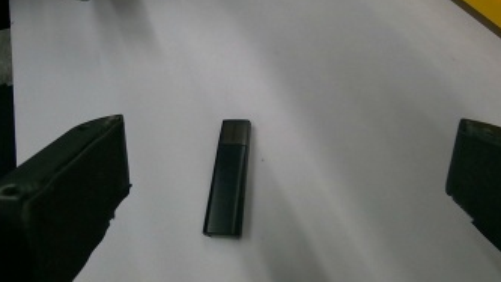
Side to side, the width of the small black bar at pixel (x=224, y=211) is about 1.7 cm.
